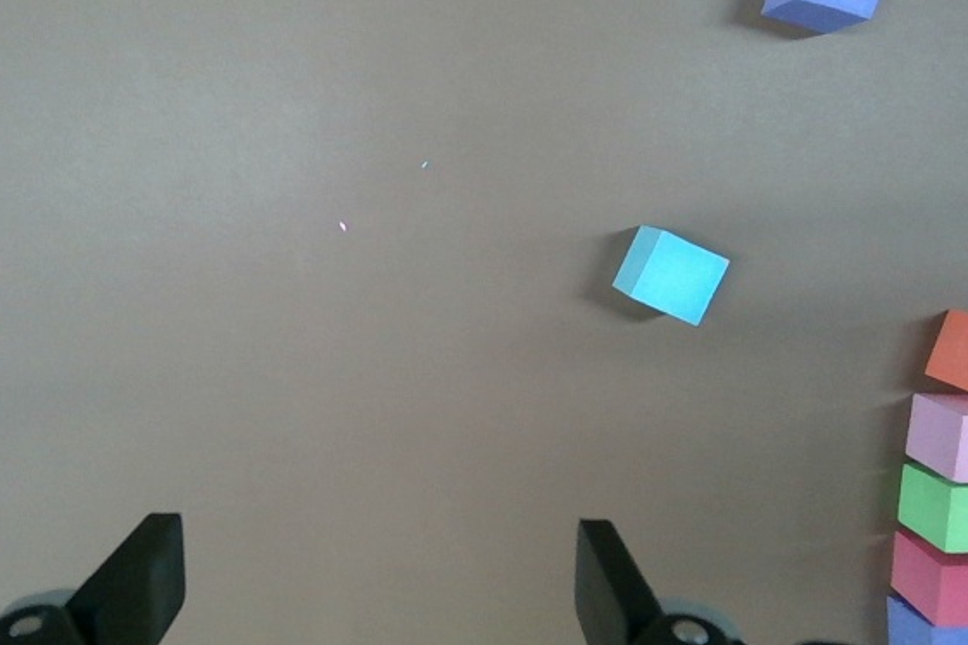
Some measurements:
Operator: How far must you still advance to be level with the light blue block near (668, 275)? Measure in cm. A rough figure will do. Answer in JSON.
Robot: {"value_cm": 37}
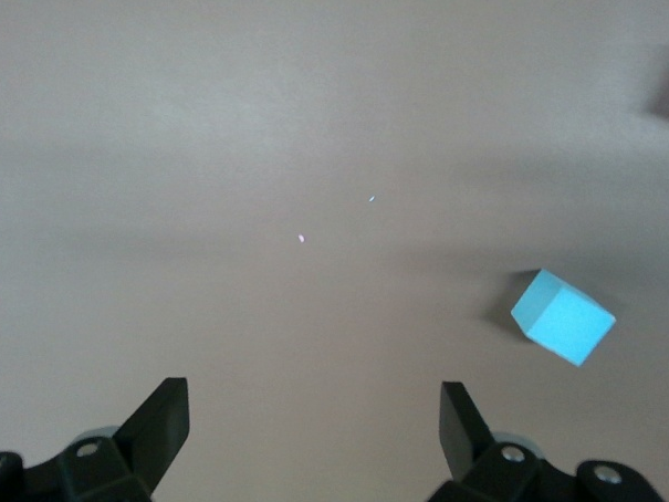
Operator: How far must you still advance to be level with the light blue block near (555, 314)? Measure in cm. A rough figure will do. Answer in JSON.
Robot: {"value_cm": 24}
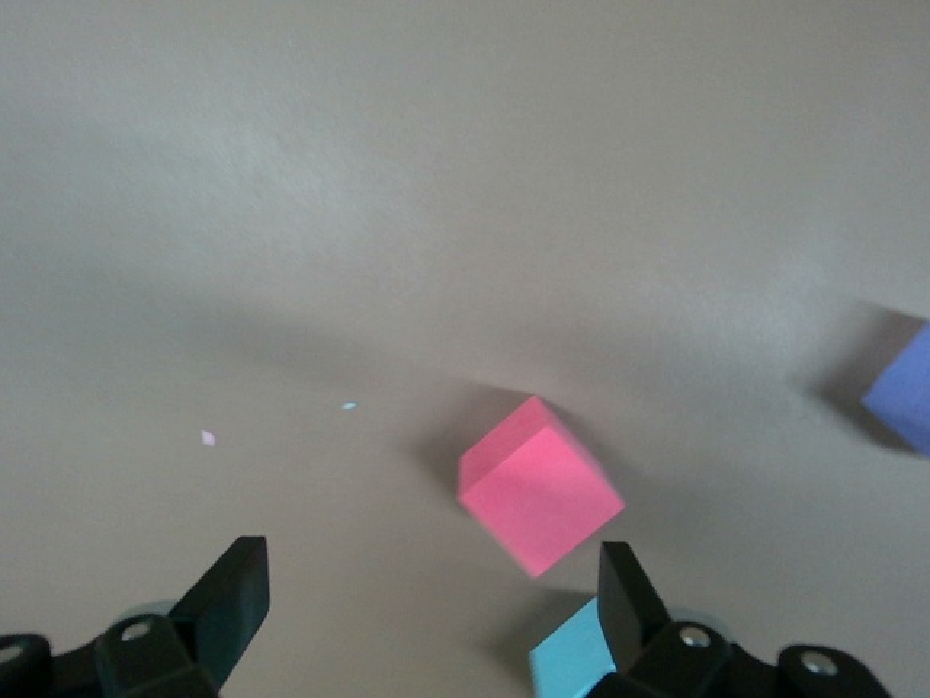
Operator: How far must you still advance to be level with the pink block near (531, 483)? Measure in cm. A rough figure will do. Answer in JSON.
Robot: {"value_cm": 12}
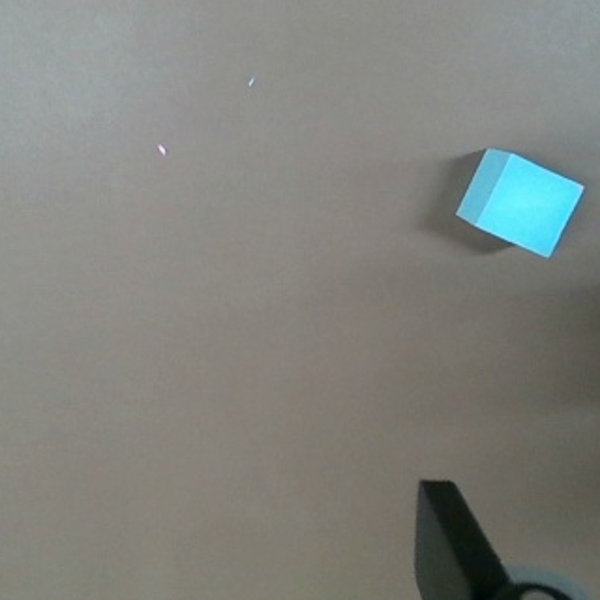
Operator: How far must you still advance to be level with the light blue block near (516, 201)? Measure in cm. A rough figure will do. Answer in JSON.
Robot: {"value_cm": 37}
